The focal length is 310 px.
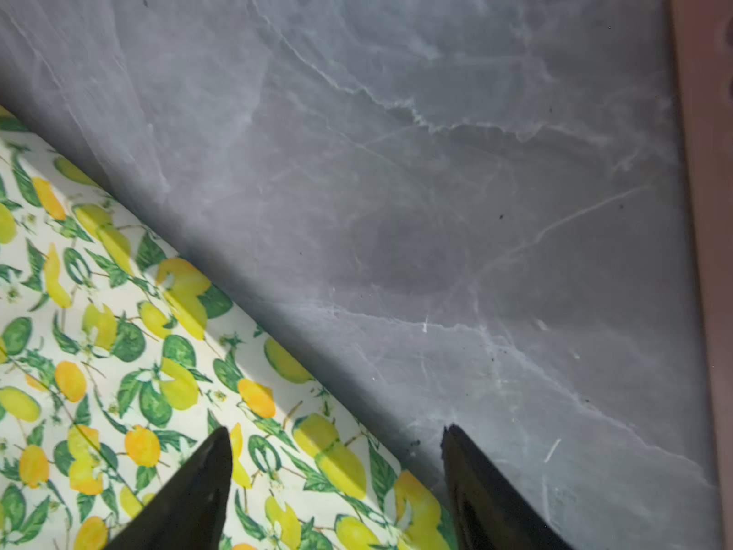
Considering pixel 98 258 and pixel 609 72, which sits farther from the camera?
pixel 98 258

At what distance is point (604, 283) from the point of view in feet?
0.431

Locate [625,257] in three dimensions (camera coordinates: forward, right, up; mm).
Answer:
(129, 99, 6)

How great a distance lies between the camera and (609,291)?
0.431 feet

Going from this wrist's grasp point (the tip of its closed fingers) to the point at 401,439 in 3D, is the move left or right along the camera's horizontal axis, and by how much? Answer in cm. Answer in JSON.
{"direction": "right", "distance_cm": 2.4}

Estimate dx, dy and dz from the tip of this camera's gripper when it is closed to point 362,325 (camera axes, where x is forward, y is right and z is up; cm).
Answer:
(4.7, 0.6, 2.7)

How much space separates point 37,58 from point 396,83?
0.188 meters

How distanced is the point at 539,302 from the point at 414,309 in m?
0.050

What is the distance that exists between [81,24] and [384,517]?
0.843 ft

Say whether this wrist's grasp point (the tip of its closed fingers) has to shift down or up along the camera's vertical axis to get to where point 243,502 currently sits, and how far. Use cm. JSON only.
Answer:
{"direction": "down", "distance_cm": 6.3}

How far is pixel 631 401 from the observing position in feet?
0.444

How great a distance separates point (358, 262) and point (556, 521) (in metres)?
0.135

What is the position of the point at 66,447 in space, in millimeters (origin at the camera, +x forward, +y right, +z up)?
(167, -177, -95)

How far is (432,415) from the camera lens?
0.472 feet

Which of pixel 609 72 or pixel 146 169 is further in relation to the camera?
pixel 146 169

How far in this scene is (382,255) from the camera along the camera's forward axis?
0.453ft

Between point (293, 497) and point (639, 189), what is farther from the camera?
point (293, 497)

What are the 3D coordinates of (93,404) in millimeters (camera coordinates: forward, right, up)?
(162, -156, -69)

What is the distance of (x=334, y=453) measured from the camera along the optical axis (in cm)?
12.8

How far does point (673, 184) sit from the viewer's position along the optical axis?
0.411 ft

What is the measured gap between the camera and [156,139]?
14.2 centimetres

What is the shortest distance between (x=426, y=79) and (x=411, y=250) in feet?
0.215

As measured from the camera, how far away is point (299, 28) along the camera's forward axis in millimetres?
130

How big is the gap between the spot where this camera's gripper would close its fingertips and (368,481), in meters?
0.045

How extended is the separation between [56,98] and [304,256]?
0.509 feet
